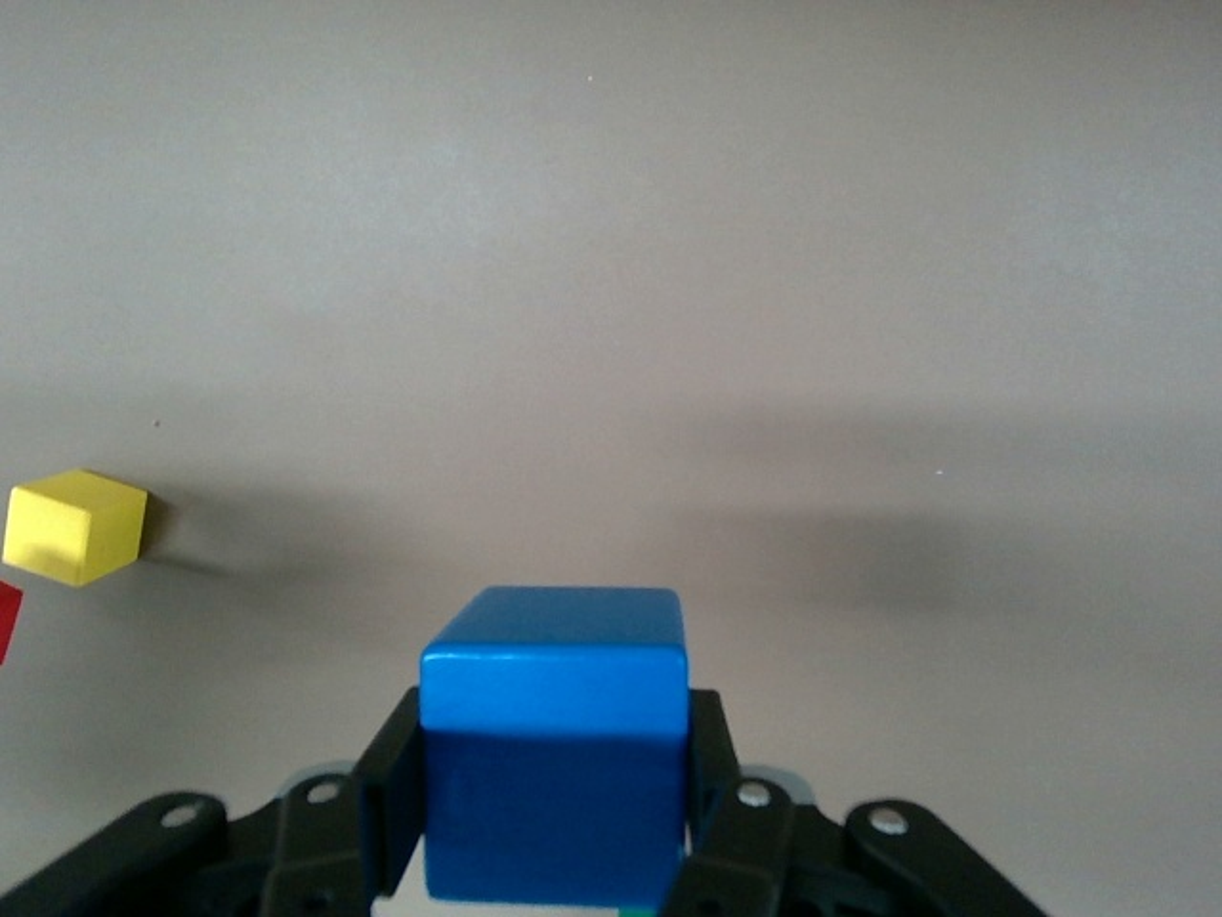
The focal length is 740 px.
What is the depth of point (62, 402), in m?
0.456
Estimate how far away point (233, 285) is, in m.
0.431
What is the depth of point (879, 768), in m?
0.464
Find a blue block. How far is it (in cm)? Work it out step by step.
Position in the image: (554, 688)
Edges: (424, 746), (686, 746)
Span in pixels = 686 - 424 = 262 px
Actual span ≈ 4.8 cm
Distance from the camera = focal length × actual span / span in pixels = 740 × 4.8 / 262 = 13.6 cm
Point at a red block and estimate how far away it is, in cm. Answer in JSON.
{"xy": [10, 597], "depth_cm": 38.4}
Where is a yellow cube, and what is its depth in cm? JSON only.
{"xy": [73, 526], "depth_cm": 41.7}
